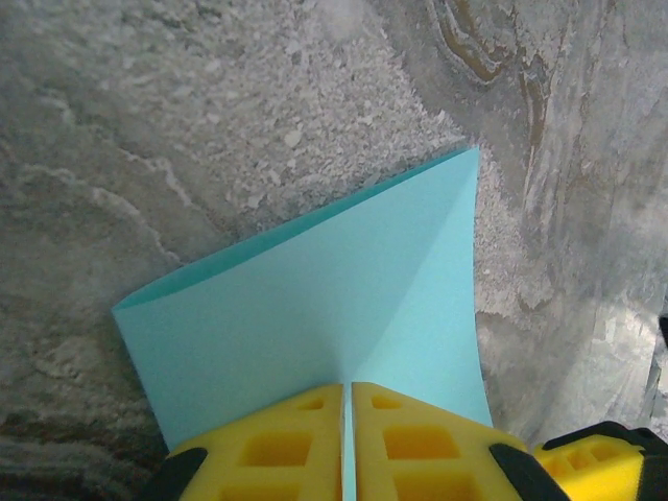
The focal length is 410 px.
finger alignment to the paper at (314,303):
0.6 centimeters to the left and 2.5 centimeters up
